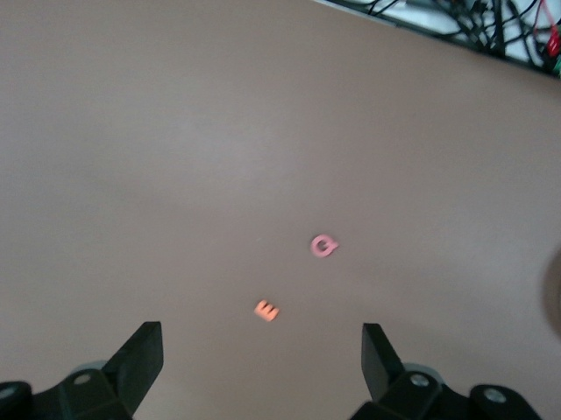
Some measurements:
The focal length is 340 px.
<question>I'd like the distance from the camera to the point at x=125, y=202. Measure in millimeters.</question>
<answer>about 589mm</answer>
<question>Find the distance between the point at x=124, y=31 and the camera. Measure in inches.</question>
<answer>about 23.1in</answer>
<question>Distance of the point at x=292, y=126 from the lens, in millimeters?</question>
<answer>about 544mm</answer>
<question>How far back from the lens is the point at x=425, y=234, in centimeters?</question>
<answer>about 51.5cm</answer>
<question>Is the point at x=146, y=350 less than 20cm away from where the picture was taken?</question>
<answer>yes</answer>
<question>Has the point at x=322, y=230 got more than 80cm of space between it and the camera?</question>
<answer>no</answer>
